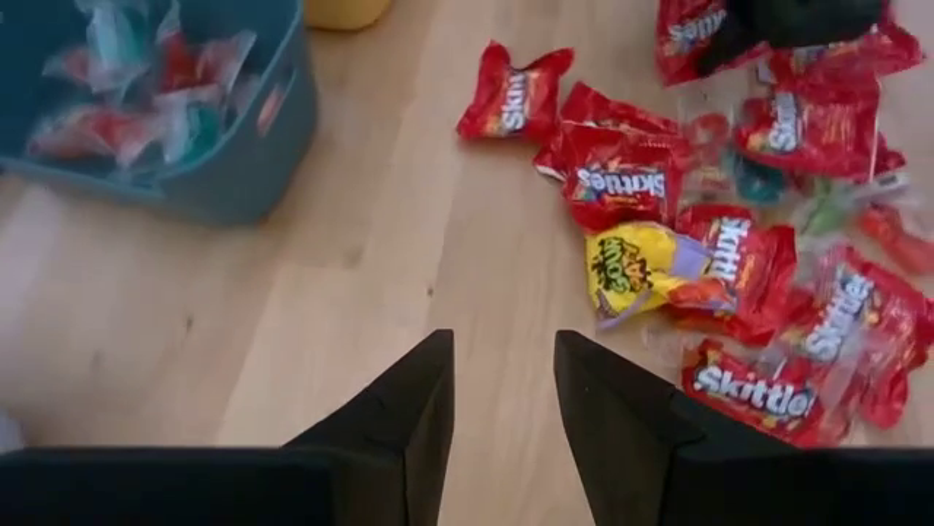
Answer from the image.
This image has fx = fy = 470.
> Would nudging the camera rightward bring the teal bin located at 225,189 closer to the middle of the view? Answer in JSON.
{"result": "no"}
> Would a small pan to the right move the teal bin located at 225,189 closer to the edge of the picture? Answer in JSON.
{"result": "yes"}
